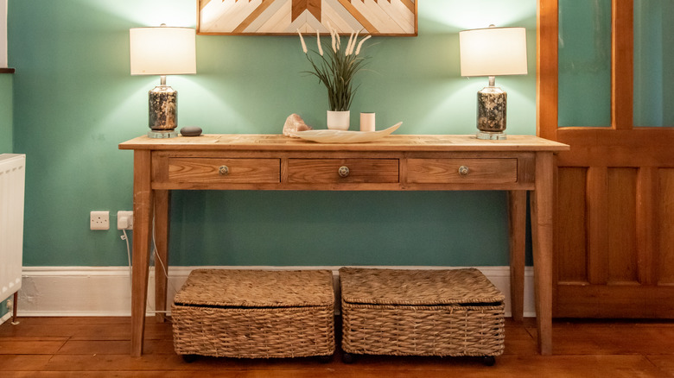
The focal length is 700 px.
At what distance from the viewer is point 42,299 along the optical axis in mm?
3008

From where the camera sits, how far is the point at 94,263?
9.93 ft

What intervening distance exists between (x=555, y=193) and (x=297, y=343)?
1.28 metres

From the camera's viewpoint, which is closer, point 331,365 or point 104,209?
point 331,365

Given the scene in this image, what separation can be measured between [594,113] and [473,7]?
26.8 inches

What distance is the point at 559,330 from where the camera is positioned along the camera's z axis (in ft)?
9.51

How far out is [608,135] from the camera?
2.90 meters

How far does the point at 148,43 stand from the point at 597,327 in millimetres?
2153

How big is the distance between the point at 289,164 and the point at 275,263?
687mm

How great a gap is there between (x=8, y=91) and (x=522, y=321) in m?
2.37

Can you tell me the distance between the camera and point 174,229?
3.01 meters

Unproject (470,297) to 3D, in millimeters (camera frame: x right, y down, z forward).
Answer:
(478, 388, 2494)

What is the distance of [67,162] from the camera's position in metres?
2.97

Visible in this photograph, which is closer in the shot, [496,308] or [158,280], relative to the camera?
[496,308]

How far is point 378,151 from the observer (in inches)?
98.3

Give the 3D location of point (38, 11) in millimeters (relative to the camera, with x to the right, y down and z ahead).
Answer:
(-1240, -737, 2893)

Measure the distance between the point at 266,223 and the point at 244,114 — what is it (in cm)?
48

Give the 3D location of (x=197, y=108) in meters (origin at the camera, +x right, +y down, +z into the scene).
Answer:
(-0.59, -0.34, 2.95)

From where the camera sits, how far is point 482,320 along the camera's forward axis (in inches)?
98.0

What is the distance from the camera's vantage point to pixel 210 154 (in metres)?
2.50

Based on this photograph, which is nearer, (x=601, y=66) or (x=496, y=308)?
(x=496, y=308)
